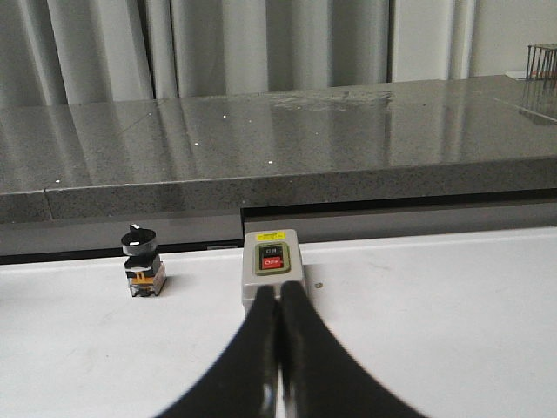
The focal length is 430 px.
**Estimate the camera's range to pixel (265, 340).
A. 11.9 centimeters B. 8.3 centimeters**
B. 8.3 centimeters

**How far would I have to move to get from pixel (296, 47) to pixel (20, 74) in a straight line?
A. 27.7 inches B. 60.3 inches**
A. 27.7 inches

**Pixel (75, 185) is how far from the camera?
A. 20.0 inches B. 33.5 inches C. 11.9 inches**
A. 20.0 inches

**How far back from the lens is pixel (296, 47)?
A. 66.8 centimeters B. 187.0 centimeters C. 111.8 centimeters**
C. 111.8 centimeters

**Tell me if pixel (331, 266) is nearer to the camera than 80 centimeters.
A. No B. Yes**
B. Yes

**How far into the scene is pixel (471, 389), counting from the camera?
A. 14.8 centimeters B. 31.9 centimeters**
B. 31.9 centimeters

